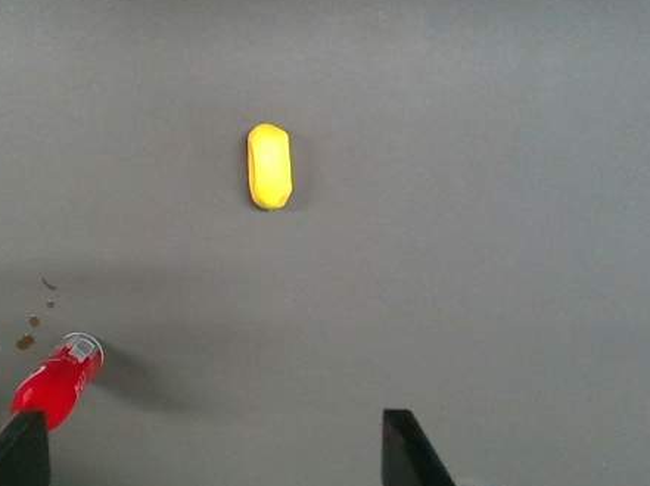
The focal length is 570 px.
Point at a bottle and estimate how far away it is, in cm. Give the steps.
Pixel: (52, 391)
Endpoints: (40, 366), (80, 393)
Size in pixels = √((80 − 40)² + (393 − 366)²) = 48 px
True size ≈ 4.7 cm
Depth = focal length × true size ÷ size in pixels = 570 × 4.7 ÷ 48 = 55.8 cm
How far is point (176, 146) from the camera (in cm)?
58.1
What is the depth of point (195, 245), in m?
0.602
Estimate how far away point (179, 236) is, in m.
0.600
